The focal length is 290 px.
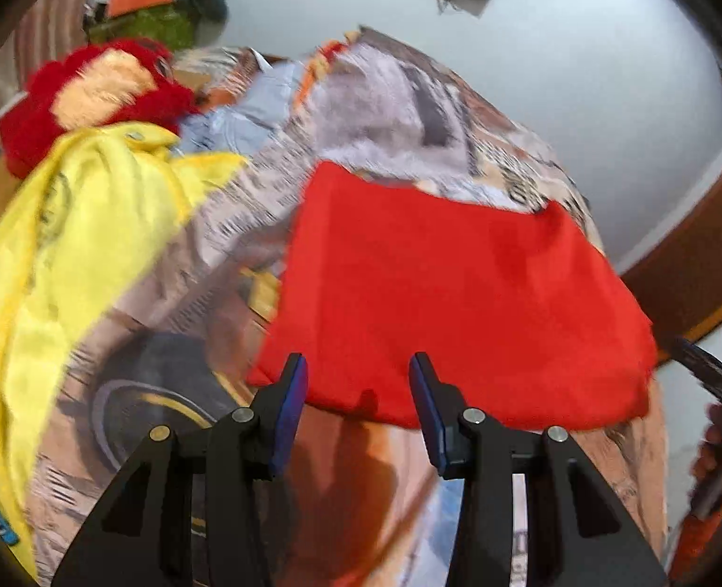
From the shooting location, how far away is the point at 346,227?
0.23 m

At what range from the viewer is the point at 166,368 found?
128 millimetres

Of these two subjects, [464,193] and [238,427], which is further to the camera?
[464,193]

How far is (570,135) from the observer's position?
3.373ft

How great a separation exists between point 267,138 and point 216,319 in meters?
0.25

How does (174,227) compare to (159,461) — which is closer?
(159,461)

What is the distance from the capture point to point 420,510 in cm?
13.6

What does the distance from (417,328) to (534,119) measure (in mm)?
1457

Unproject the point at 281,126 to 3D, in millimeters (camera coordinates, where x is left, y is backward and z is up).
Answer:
(102, -316, 213)

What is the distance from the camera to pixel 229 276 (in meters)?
0.20

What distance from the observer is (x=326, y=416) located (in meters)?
0.16

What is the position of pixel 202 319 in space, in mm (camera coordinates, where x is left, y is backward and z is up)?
(99, -162, -17)

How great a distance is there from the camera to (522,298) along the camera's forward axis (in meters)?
0.23

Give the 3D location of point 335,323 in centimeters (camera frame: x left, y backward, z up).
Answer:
(1.6, -18.4, -1.9)

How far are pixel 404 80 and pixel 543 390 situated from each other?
1.523ft

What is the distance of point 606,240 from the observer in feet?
4.82

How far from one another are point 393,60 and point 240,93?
0.43 meters

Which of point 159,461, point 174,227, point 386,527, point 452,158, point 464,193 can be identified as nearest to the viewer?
point 159,461

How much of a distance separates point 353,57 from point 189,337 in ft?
1.35

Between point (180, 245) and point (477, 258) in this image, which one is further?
point (477, 258)

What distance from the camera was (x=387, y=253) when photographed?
0.23 metres

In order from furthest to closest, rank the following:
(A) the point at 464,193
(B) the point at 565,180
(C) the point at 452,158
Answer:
(B) the point at 565,180 → (C) the point at 452,158 → (A) the point at 464,193

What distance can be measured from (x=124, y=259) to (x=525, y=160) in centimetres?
66.8
